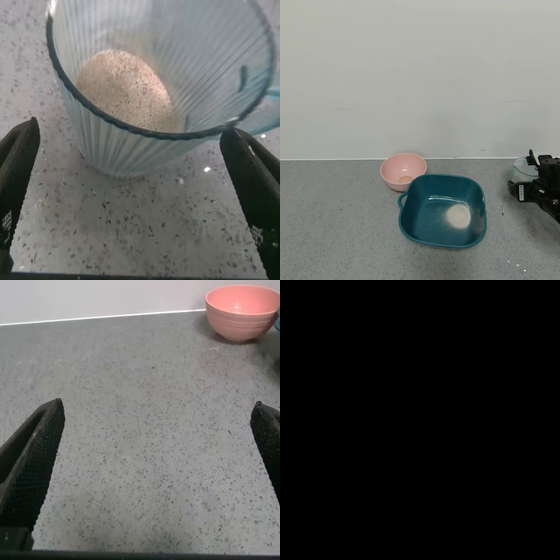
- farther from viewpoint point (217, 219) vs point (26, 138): Point (217, 219).
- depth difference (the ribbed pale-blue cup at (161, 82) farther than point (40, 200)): 4 centimeters.
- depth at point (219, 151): 21 centimeters.
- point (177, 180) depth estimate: 19 centimeters.
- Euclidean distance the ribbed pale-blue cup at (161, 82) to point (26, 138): 13 centimeters.
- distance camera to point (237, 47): 12 centimeters.
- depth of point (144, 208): 18 centimeters.
